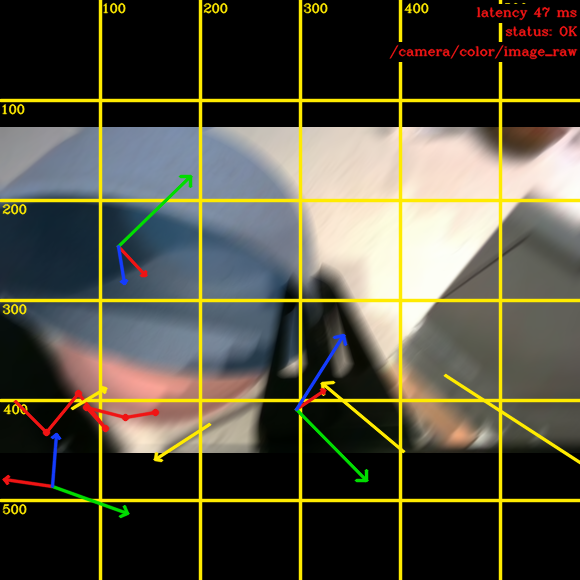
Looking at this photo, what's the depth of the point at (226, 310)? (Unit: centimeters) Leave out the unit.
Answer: 19
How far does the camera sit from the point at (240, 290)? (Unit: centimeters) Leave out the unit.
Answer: 19
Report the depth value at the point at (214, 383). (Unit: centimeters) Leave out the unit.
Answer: 27
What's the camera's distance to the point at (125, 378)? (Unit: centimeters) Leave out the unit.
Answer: 27
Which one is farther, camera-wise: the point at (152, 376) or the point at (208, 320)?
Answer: point at (152, 376)
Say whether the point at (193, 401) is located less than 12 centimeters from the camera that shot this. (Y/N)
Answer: N.
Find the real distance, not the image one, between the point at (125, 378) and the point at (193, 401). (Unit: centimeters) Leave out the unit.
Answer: 7
